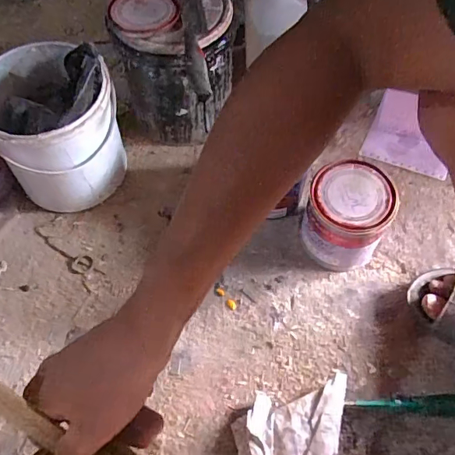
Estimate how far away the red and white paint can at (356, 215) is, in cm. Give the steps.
Edges: (351, 158), (351, 270)
Actual span: about 15.3 cm
Apparent span = 270 - 158 = 112 px
Focal length: about 460 px
Distance = focal length * actual span / apparent span = 460 * 15.3 / 112 = 62.8 cm
